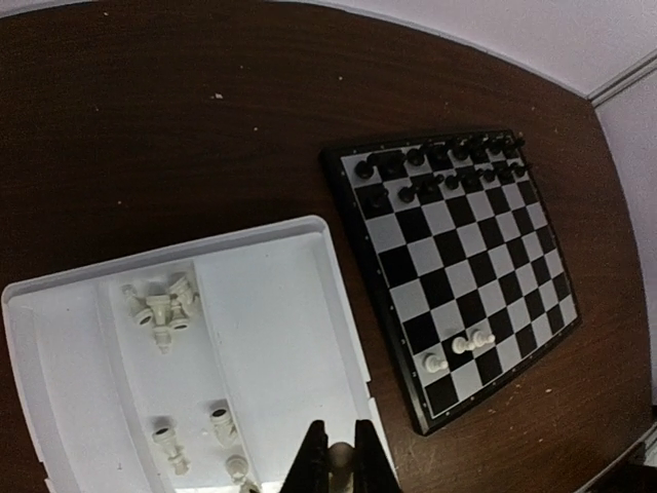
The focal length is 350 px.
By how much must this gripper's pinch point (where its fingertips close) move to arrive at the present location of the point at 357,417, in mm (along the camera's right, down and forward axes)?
(16, 87, 185)

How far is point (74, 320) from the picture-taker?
0.222 metres

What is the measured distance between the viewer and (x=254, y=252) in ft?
0.873

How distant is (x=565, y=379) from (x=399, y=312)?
0.280 metres

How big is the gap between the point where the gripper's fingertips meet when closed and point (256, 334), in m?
0.188

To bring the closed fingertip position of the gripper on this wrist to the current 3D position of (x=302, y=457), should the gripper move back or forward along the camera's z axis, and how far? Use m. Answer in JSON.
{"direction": "back", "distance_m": 0.021}

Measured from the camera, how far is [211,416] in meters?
0.232

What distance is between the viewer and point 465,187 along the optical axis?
0.354m

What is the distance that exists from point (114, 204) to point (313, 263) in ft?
0.607

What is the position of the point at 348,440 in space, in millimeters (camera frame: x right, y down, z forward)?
(9, 159, 271)

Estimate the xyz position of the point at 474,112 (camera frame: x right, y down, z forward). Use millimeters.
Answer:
(185, -195, 417)

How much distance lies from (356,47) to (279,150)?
0.623 ft

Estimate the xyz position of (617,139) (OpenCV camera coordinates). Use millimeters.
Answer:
(633, -266, 577)

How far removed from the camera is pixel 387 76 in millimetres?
381

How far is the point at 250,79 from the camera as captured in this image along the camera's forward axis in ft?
1.058

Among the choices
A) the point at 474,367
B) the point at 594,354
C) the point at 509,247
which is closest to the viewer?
the point at 474,367

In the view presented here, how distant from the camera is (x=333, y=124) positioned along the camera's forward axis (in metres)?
0.339

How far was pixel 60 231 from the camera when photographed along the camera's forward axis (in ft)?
0.766

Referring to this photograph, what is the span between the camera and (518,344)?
333 millimetres

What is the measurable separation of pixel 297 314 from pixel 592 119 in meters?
0.721

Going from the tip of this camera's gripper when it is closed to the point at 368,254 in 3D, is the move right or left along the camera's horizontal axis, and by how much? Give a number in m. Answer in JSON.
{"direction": "right", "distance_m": 0.025}

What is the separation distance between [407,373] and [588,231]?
400 millimetres

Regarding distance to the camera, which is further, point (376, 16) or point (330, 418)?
point (376, 16)

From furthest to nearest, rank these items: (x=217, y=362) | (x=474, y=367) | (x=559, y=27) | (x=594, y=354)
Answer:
(x=559, y=27)
(x=594, y=354)
(x=474, y=367)
(x=217, y=362)

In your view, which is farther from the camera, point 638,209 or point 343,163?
point 638,209

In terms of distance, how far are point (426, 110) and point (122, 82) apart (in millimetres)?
347
